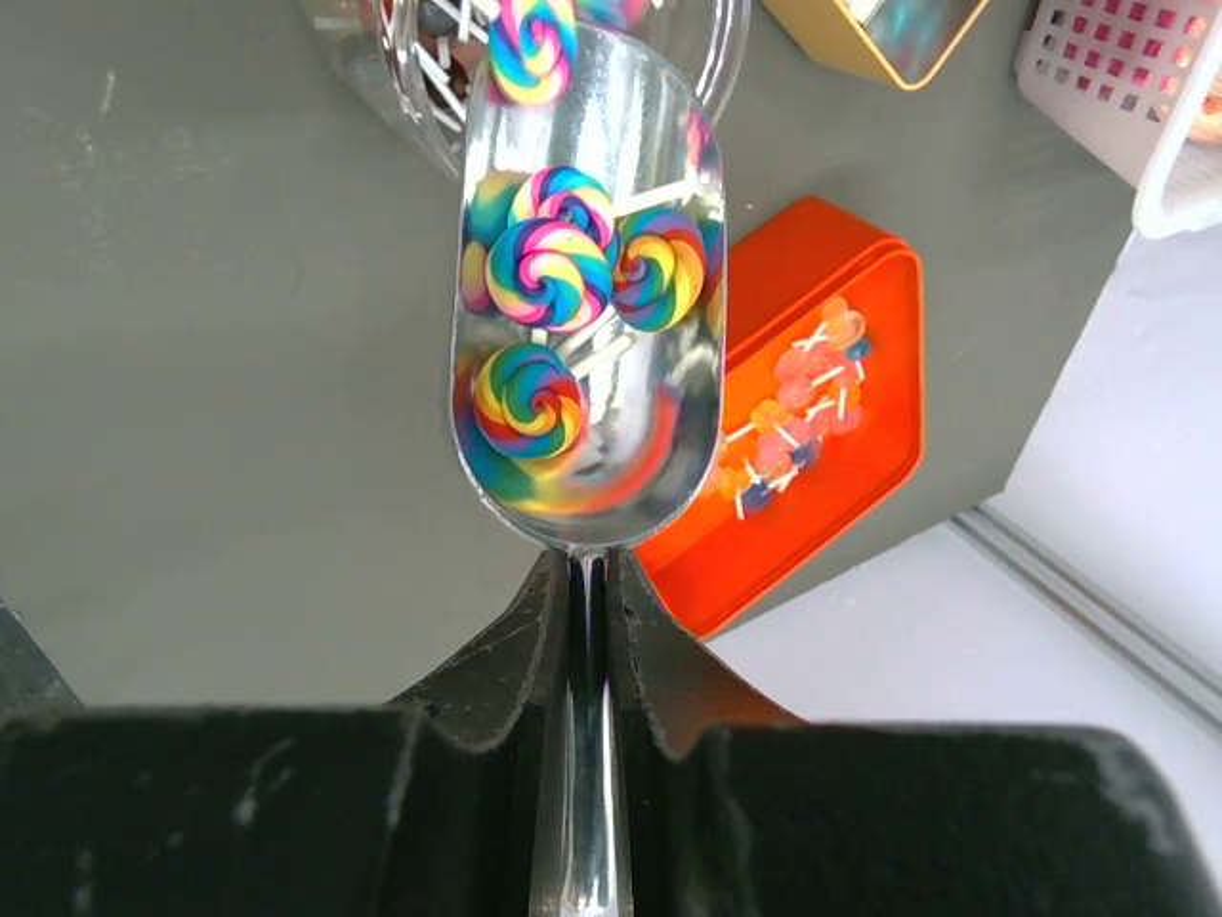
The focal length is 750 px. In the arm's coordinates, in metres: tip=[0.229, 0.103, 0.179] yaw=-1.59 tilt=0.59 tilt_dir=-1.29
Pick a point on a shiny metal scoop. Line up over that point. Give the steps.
Shiny metal scoop: at (631, 123)
Going straight down, the gripper lands at: (332, 249)
Gap right in the image: about 0.020 m
Gap up in the image: about 0.076 m
Image right, in the arm's axes = (cos(yaw), sin(yaw)) = (cos(-1.59), sin(-1.59)) = (-0.019, -1.000)
Image up, in the arm's axes = (-sin(yaw), cos(yaw)) = (1.000, -0.019)
Move = gap right * image right + gap up * image up = 0.020 * (-0.019, -1.000) + 0.076 * (1.000, -0.019) = (0.076, -0.021) m
Goal = tip + move = (0.229, 0.103) + (0.076, -0.021) = (0.305, 0.082) m
Distance to move = sqrt(0.076^2 + (-0.021)^2) = 0.079 m
Lined up before moving (within 0.02 m)? 0.079 >= 0.02, so no
